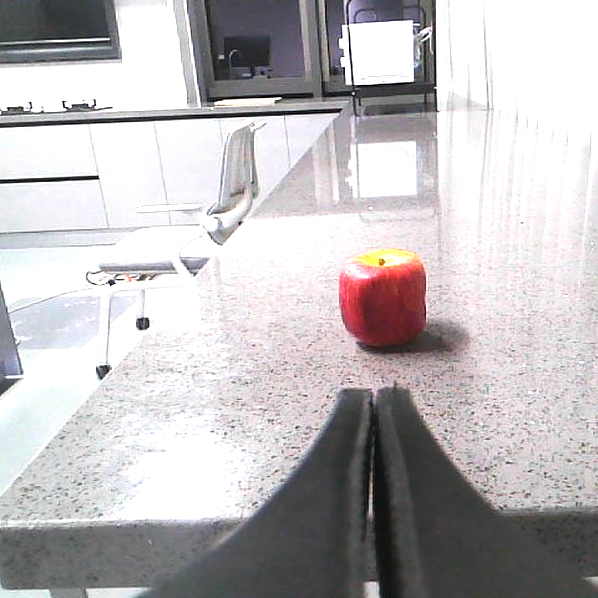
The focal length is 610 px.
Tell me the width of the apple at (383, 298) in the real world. Approx. 0.06 metres.
